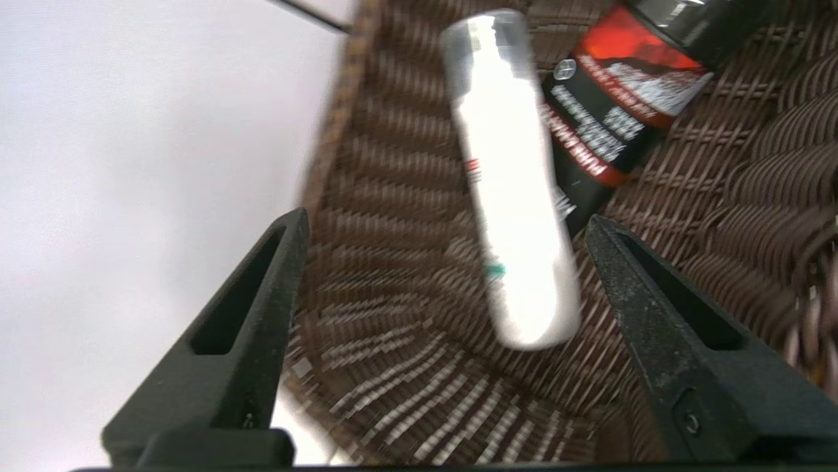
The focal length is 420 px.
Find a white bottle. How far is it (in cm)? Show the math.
Pixel: (490, 69)
Edges: (471, 188), (552, 172)
Span in the image = √((552 - 471)² + (188 - 172)²) = 83 px
Physical span ≈ 3.8 cm
Depth = focal length × physical span / span in the image = 420 × 3.8 / 83 = 19.2 cm
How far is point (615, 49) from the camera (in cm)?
16.9
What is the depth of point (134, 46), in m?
0.140
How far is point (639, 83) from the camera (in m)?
0.168
